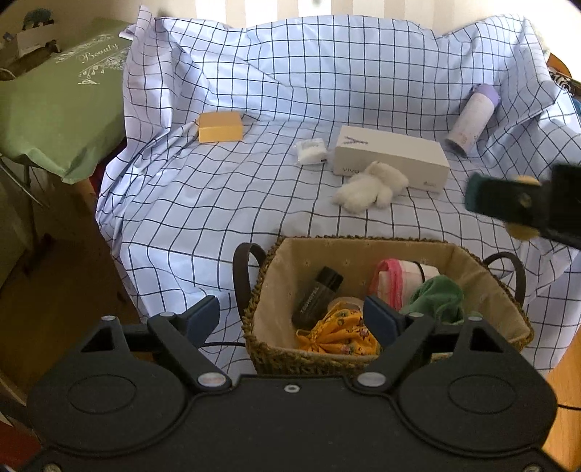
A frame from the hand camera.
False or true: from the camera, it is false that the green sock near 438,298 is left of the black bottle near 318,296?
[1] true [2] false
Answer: 1
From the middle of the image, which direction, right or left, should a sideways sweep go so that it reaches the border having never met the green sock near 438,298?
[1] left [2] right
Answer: 1
